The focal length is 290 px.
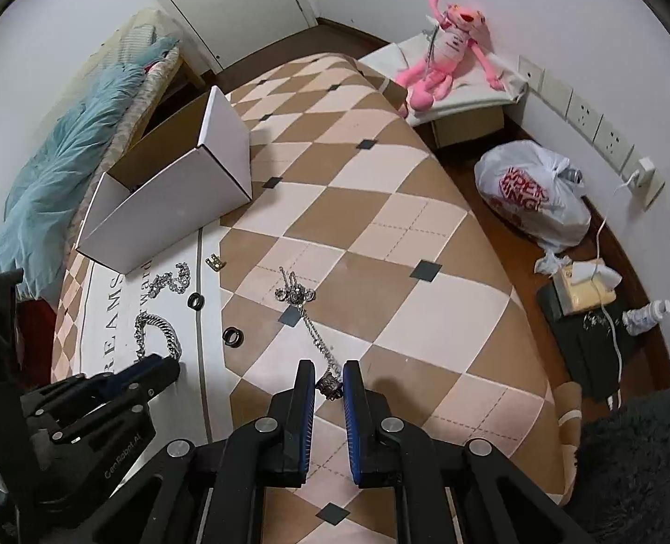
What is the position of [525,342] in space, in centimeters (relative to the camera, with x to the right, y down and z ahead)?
(10.0, 3.5, 12.3)

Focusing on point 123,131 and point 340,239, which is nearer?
point 340,239

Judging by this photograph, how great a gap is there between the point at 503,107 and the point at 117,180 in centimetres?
91.6

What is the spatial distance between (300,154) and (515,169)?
0.48m

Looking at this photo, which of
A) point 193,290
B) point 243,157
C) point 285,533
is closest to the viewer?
point 285,533

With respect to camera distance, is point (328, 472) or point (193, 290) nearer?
point (328, 472)

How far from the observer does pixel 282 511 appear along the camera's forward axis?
120mm

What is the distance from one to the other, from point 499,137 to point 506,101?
0.14m

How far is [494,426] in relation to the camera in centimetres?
11.1

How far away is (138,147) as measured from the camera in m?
0.25

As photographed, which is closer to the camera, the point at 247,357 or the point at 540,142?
the point at 247,357

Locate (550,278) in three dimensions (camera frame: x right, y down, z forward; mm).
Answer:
(479, 3, 507)

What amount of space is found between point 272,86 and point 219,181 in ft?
0.73

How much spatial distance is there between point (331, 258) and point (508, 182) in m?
0.49

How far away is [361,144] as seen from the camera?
0.22 metres

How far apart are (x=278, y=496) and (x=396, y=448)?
0.11 meters

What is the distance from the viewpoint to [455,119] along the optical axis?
1.926ft

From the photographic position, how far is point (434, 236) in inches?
6.46

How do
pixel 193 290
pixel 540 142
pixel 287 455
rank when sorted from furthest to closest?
pixel 540 142 > pixel 193 290 > pixel 287 455

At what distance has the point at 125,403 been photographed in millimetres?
114

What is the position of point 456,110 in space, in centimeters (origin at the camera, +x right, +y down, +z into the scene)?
(28.9, -39.0, 56.0)

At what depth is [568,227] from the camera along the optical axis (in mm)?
449

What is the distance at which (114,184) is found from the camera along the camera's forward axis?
26.3 cm
